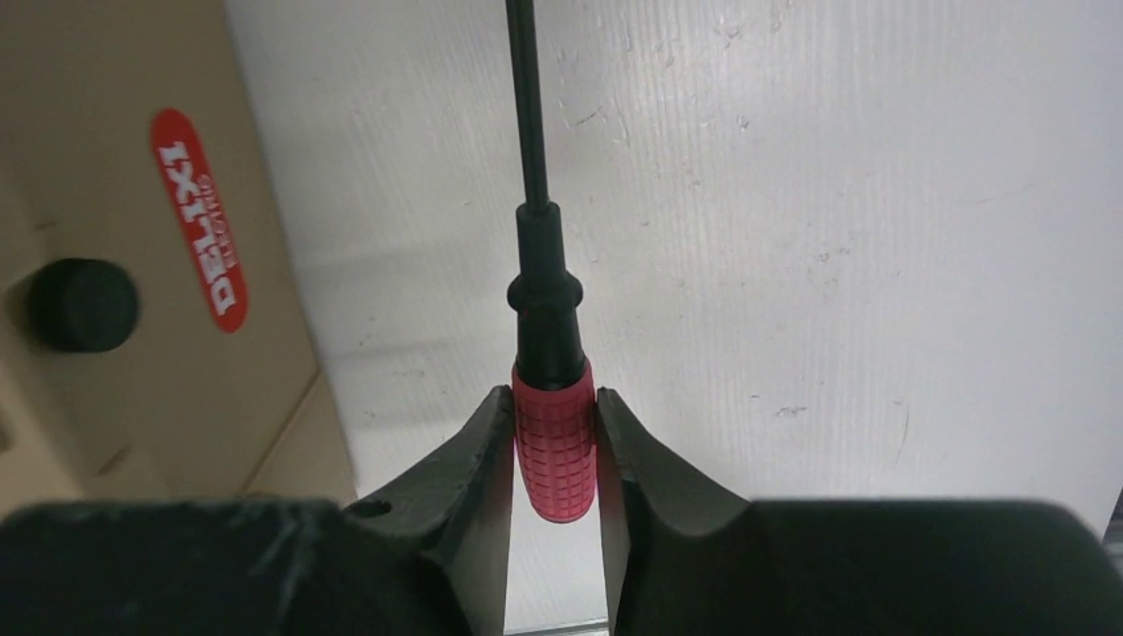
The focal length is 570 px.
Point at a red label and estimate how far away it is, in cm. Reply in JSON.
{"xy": [176, 146], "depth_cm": 18.1}
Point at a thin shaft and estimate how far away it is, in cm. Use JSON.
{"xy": [527, 85], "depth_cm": 10.4}
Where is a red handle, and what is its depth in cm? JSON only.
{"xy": [555, 440], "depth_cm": 14.1}
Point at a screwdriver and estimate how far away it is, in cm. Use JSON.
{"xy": [551, 374], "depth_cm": 13.0}
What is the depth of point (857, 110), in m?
0.24
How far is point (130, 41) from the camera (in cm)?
16.1
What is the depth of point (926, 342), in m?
0.30
